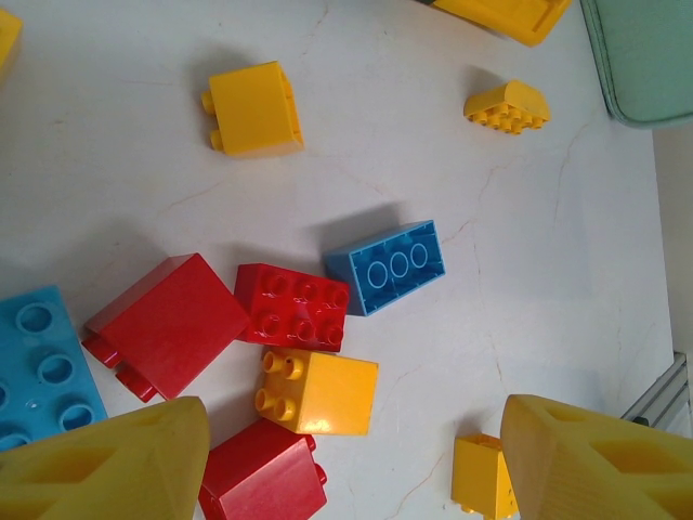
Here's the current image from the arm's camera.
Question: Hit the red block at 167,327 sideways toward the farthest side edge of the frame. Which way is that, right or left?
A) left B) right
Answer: B)

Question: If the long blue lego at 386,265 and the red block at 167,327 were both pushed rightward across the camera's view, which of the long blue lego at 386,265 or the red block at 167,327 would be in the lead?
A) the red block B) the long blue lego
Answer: B)

